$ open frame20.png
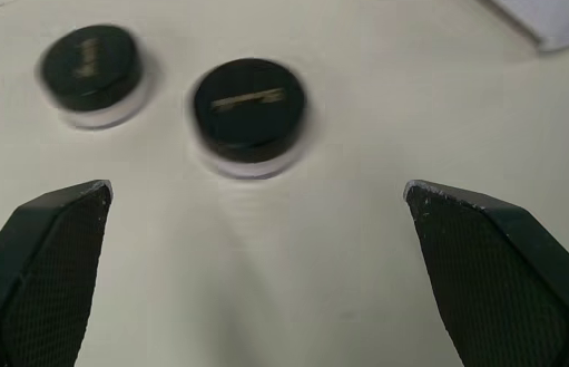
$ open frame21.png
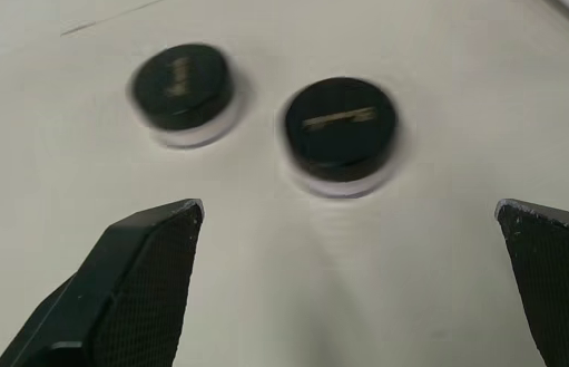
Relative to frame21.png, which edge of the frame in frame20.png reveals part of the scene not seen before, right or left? Right
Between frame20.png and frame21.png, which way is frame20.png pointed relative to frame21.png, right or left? Right
